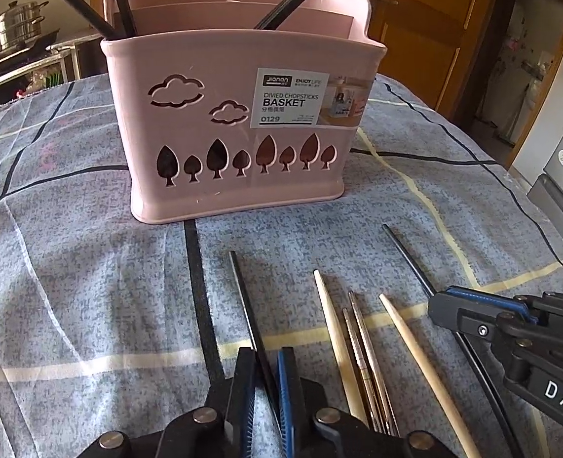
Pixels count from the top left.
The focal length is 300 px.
Depth reading at pixel (39, 296) (mm)? Just the number.
Answer:
120
What depth does the camera see pixel (240, 154) at (mm)? Just the number.
Answer:
167
quick check: pixel (208, 222) or pixel (169, 32) closer to cam?
Answer:
pixel (169, 32)
Is distance camera to pixel (143, 79) smaller than 180 millimeters? Return a boolean.
Answer:
true
